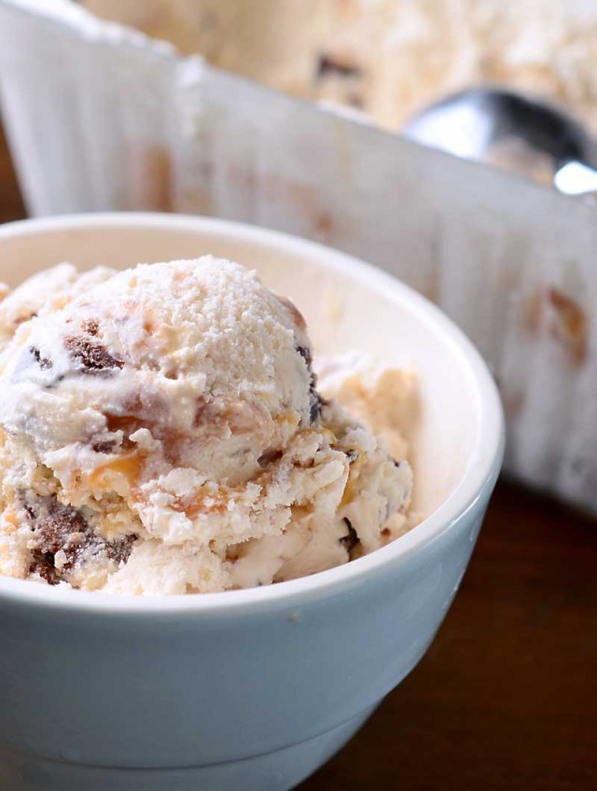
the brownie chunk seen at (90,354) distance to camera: 308 mm
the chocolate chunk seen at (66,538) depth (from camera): 306 mm
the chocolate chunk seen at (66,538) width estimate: 20 mm
